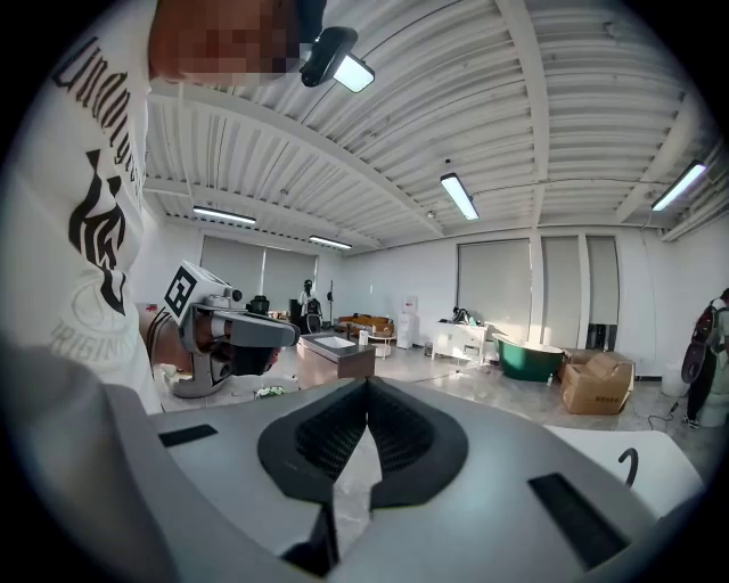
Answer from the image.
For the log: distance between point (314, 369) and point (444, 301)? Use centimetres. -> 340
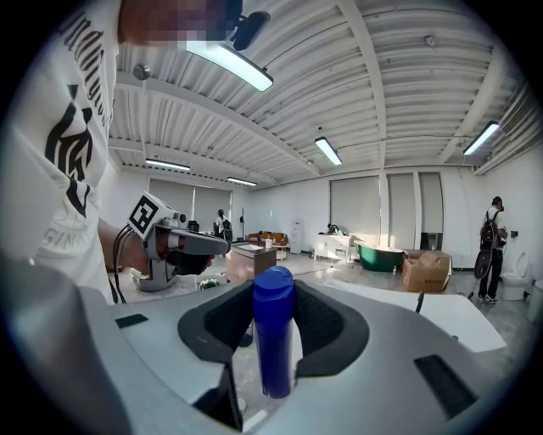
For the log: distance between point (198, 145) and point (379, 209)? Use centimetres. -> 526
